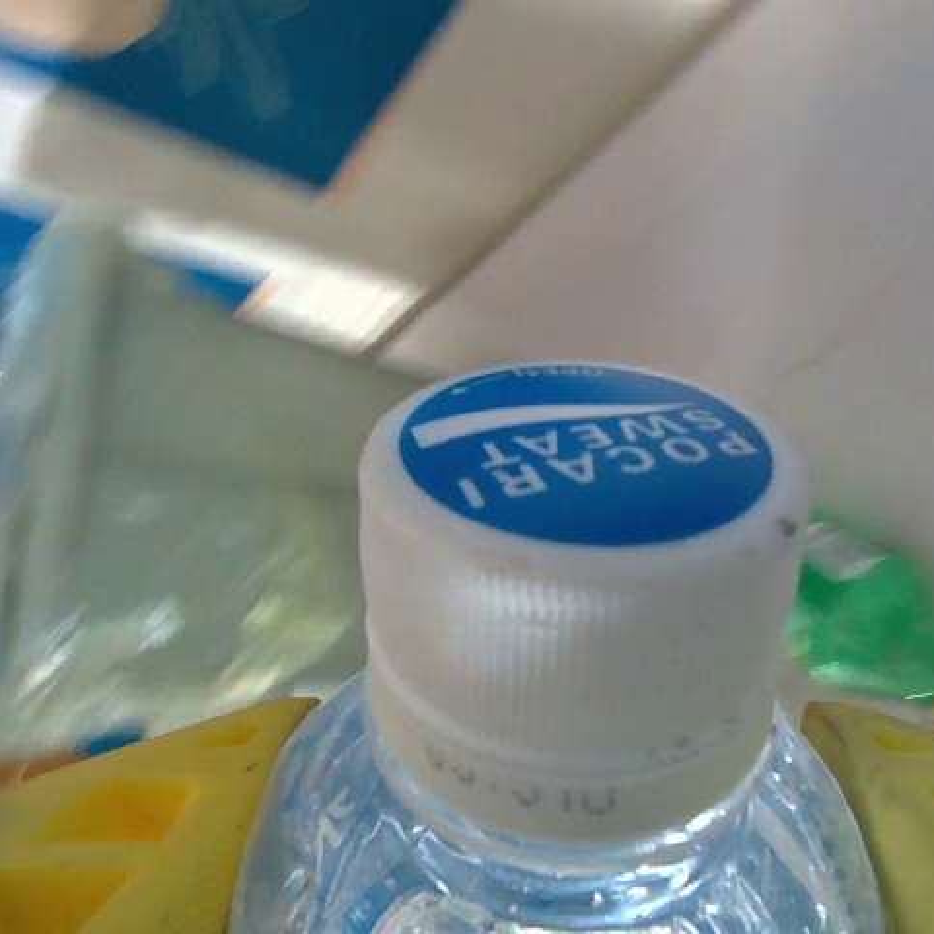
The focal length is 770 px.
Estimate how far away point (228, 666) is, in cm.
38.9
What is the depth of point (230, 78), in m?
0.496
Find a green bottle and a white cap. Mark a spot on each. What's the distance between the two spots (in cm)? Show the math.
Green bottle: at (866, 627), depth: about 28.3 cm
White cap: at (582, 530), depth: about 6.7 cm
Gap across the image: about 12.6 cm
Depth gap = 28.3 - 6.7 = 21.6 cm
Straight-line distance = sqrt(gap across the image^2 + depth gap^2) = sqrt(12.6^2 + 21.6^2) = 25.0 cm
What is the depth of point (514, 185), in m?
0.610
